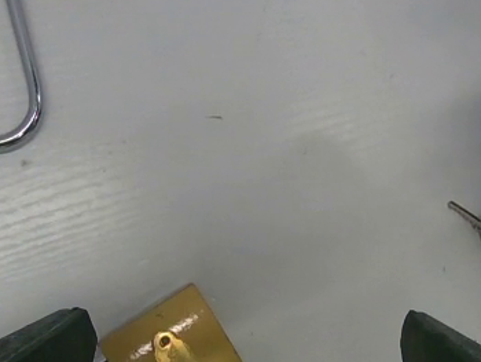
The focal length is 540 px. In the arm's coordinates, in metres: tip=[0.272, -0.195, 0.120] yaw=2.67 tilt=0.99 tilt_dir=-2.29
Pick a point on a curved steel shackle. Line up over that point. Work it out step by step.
Curved steel shackle: pixel (3, 143)
Where the gripper would land: (174, 306)
Offset right in the picture ≈ -0.073 m
Offset up in the picture ≈ 0.069 m
Picture right, in the arm's axes = (cos(yaw), sin(yaw)) = (cos(2.67), sin(2.67)) = (-0.891, 0.454)
Picture up, in the arm's axes = (-sin(yaw), cos(yaw)) = (-0.454, -0.891)
Move = offset right * picture right + offset up * picture up = -0.073 * (-0.891, 0.454) + 0.069 * (-0.454, -0.891) = (0.034, -0.095) m
Target = tip + move = (0.272, -0.195) + (0.034, -0.095) = (0.306, -0.290) m
Distance to move = sqrt(0.034^2 + (-0.095)^2) = 0.101 m
Already lined up (within 0.02 m)? 0.101 >= 0.02, so no
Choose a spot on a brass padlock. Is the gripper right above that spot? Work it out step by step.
Brass padlock: pixel (175, 358)
Where the gripper would land: (174, 306)
Offset right in the picture ≈ 0.000 m
Offset up in the picture ≈ -0.022 m
Picture right, in the arm's axes = (cos(yaw), sin(yaw)) = (cos(2.67), sin(2.67)) = (-0.891, 0.454)
Picture up, in the arm's axes = (-sin(yaw), cos(yaw)) = (-0.454, -0.891)
Move = offset right * picture right + offset up * picture up = 0.000 * (-0.891, 0.454) + (-0.022) * (-0.454, -0.891) = (0.010, 0.020) m
Target = tip + move = (0.272, -0.195) + (0.010, 0.020) = (0.282, -0.175) m
Distance to move = sqrt(0.010^2 + 0.020^2) = 0.022 m
Lined up (within 0.02 m)? 0.022 >= 0.02, so no
